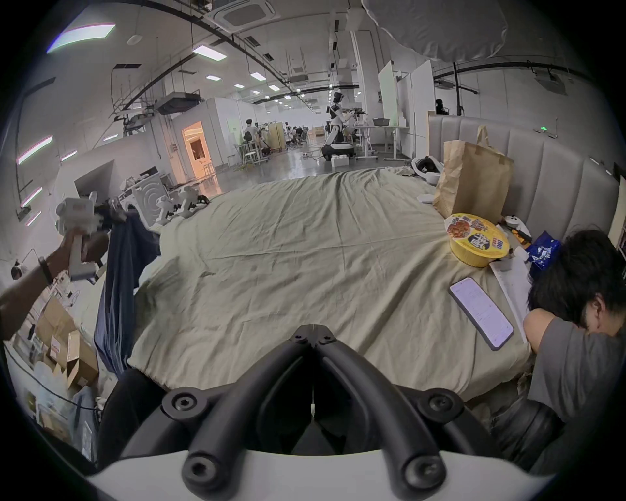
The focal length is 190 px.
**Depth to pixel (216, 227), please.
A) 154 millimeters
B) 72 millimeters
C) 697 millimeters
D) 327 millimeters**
C)

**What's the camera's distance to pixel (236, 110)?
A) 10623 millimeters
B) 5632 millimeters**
B)

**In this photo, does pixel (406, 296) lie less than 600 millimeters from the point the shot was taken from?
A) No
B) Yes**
B)

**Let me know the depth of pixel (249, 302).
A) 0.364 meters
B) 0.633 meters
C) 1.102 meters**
A)

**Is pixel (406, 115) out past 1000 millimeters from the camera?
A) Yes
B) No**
A)

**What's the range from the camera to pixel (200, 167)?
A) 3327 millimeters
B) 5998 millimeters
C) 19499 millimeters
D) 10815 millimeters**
B)

